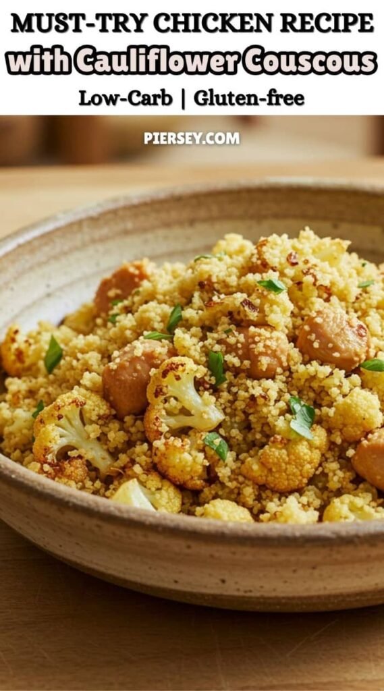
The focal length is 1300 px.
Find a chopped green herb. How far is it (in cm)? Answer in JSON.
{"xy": [302, 416], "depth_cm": 58.7}
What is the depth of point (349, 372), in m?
0.60
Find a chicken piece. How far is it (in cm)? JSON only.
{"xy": [133, 375], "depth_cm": 60.7}
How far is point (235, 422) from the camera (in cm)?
59.7
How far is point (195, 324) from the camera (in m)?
0.63
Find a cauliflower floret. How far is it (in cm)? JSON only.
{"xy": [287, 461], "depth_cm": 57.3}
